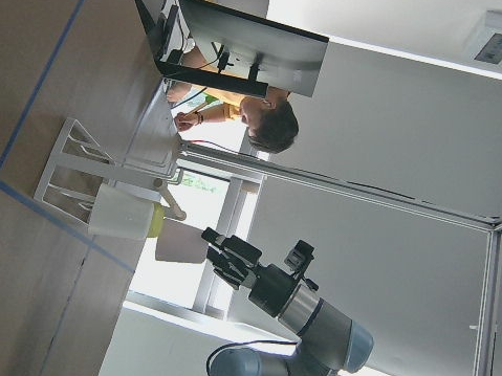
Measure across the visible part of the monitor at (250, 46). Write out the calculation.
Real span ≈ 31.1 cm
Edges: (189, 28), (319, 67)
Span in the image = sqrt((319 - 189)^2 + (67 - 28)^2) = 136 px
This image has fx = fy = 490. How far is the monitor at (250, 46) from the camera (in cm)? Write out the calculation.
Depth = focal length * real span / span in the image = 490 * 31.1 / 136 = 112.1 cm
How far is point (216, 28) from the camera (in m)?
1.065
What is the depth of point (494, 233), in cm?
129.3
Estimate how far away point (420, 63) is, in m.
2.819
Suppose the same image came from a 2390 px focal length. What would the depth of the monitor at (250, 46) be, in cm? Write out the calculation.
Depth = focal length * real span / span in the image = 2390 * 31.1 / 136 = 546.5 cm
